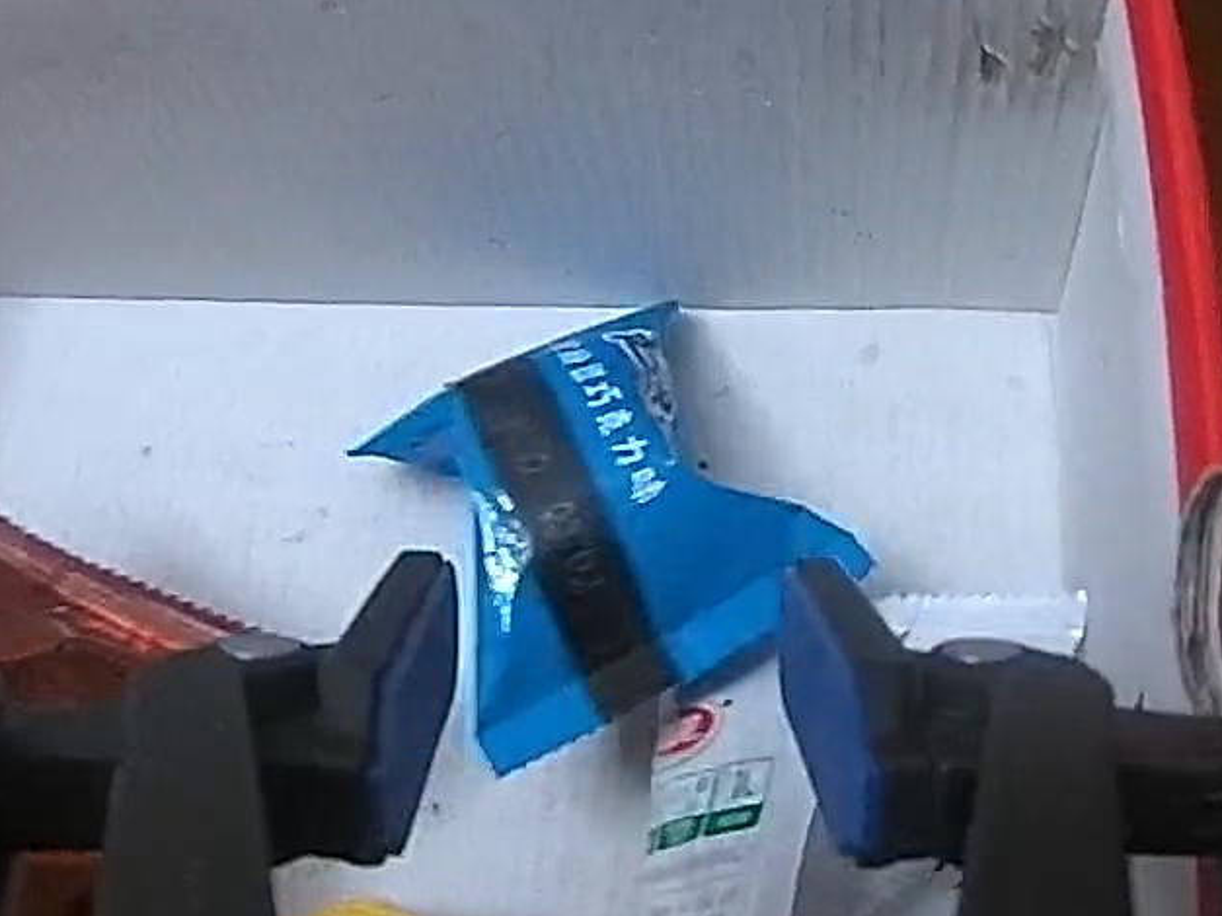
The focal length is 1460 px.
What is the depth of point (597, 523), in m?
0.216
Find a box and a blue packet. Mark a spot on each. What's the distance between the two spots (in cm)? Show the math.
Box: pixel (125, 219), depth ≈ 27.3 cm
Blue packet: pixel (624, 572), depth ≈ 21.5 cm
Gap across the image ≈ 11.2 cm
Depth gap = 27.3 − 21.5 = 5.8 cm
Straight-line distance = √(gap across the image² + depth gap²) = √(11.2² + 5.8²) = 12.6 cm
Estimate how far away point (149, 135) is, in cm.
25.1
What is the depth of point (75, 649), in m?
0.189
